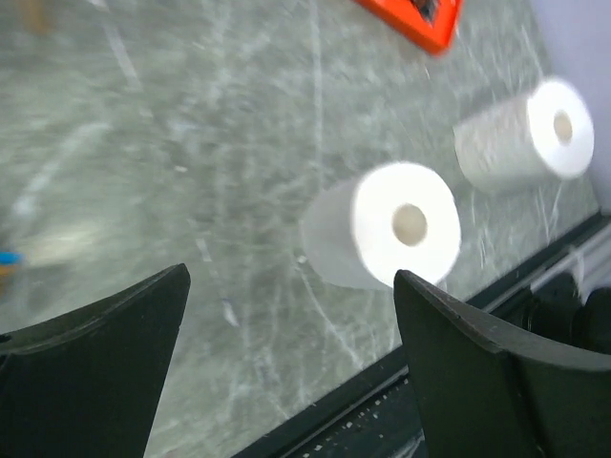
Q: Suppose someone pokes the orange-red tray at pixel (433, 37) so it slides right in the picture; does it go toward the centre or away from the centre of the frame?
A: Away from the centre
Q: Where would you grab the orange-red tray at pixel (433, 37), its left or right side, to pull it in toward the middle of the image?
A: Left
